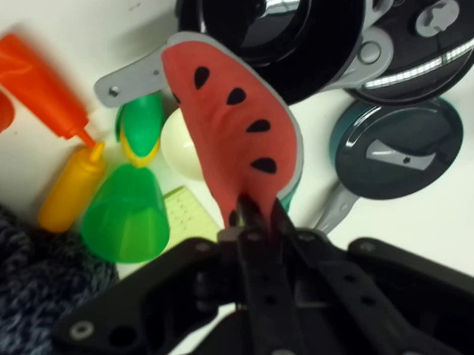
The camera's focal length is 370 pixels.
To bring the plushie into the middle of the view after focusing on the green cup, should I tell the operator to pan right or left?
Answer:
right
If someone named the wrong side of the green cup for the plushie from the camera's view, which side would the error say: right or left?
Answer:
left
With y measured upward from the image's bottom edge, which of the green cup or the plushie comes first when sorting by y ascending?
Answer:
the green cup
